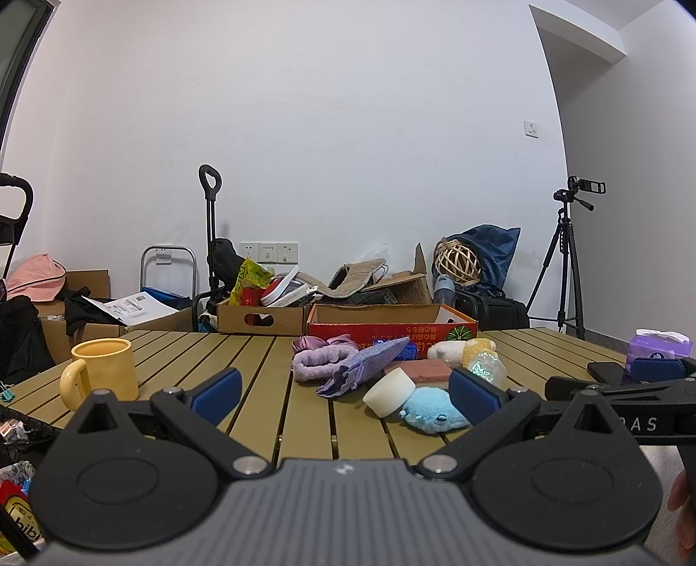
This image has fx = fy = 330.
Which lies at a shorter distance from the camera: point <231, 305> or point <506, 352>?
a) point <231, 305>
b) point <506, 352>
b) point <506, 352>

Is point <495, 83> at less than 2m from the camera?
a) No
b) Yes
b) Yes

How far off is point <521, 158> from whoever took this picture?
a) 2.6m
b) 1.4m
c) 0.7m
b) 1.4m

how far away is point <322, 251> from the camera in this shot
a) 2.7m
b) 1.4m
b) 1.4m

Length of the straight line joining point <495, 83> and point <506, 352>?
a) 1.5m
b) 2.3m
a) 1.5m

Estimate the distance from the camera to point <246, 224>.
a) 2.8m
b) 0.3m
c) 0.6m
d) 1.3m
d) 1.3m

